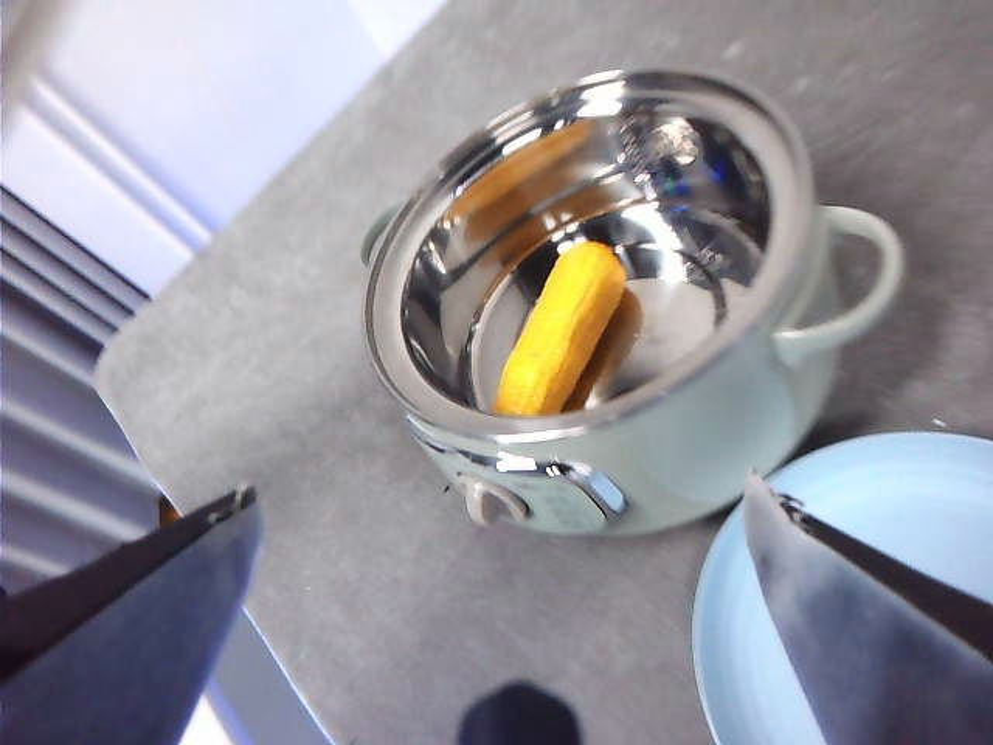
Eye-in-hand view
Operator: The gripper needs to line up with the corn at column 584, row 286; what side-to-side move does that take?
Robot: 4.3 centimeters to the right.
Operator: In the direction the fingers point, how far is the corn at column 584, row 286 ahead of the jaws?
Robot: 26.7 centimeters.
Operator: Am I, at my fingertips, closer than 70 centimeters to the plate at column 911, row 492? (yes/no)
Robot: Yes.
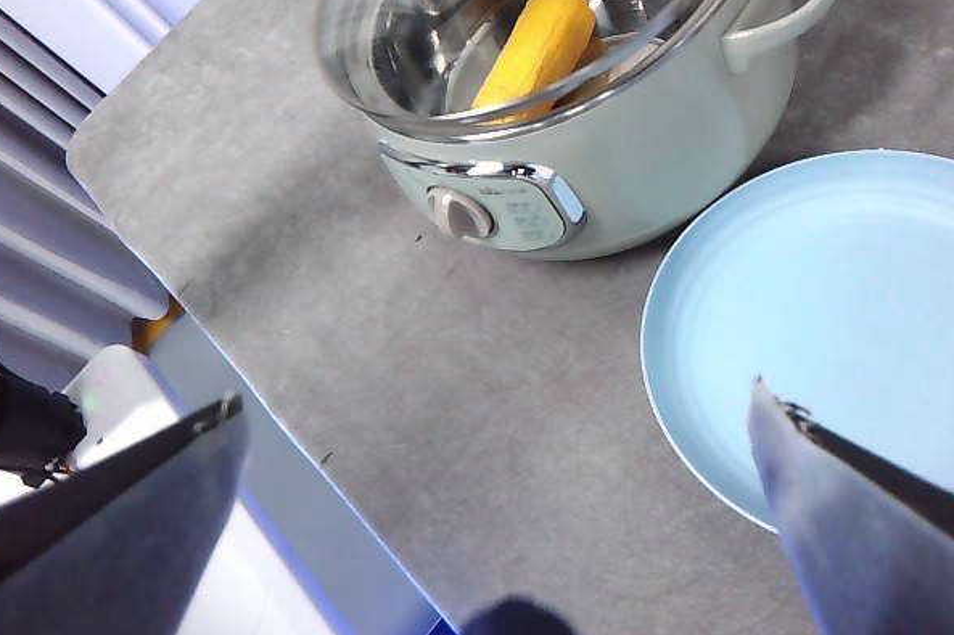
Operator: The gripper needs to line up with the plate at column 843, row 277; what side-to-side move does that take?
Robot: 17.1 centimeters to the right.
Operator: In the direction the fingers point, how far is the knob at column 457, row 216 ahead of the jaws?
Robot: 24.8 centimeters.
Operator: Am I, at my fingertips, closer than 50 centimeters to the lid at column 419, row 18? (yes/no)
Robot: Yes.
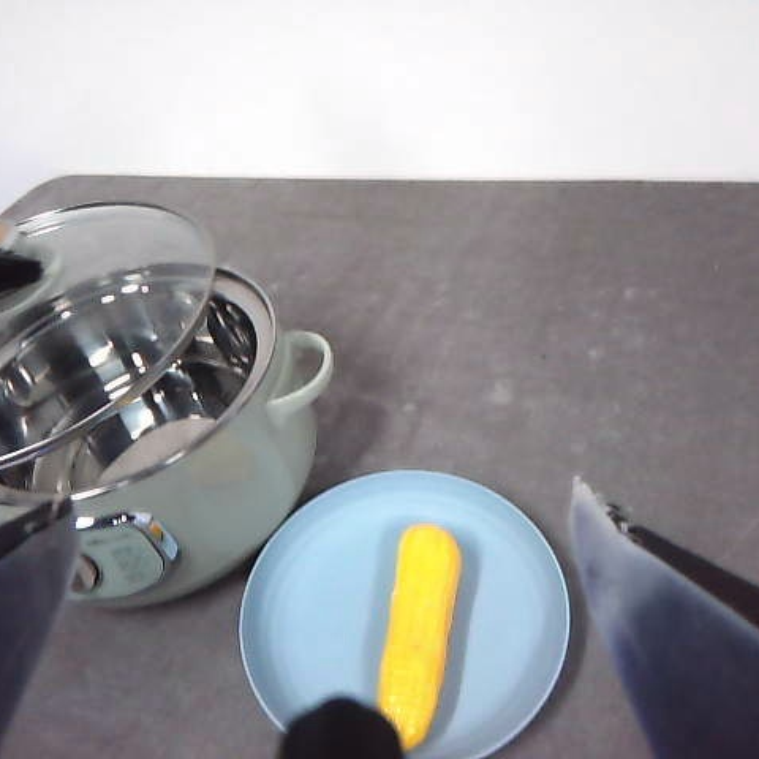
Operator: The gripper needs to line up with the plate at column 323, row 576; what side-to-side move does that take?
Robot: 0.4 centimeters to the left.
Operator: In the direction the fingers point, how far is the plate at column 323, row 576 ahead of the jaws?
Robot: 28.3 centimeters.
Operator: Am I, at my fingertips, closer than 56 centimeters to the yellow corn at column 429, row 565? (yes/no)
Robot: Yes.
